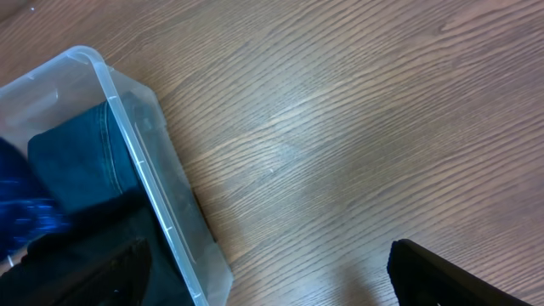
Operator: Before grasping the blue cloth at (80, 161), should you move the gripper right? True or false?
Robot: false
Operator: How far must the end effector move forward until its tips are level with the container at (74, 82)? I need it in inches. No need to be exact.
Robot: ~11 in
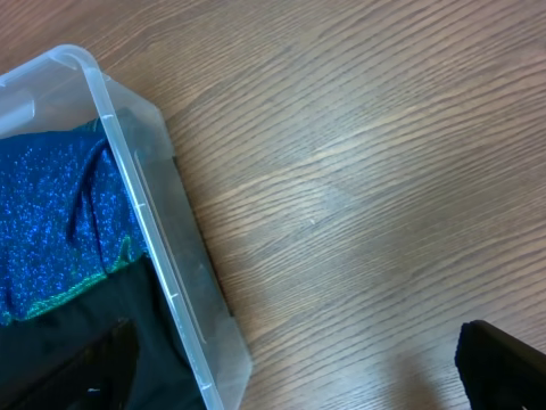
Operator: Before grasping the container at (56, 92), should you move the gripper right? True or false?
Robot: false
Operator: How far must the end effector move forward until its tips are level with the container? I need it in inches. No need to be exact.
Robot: ~12 in
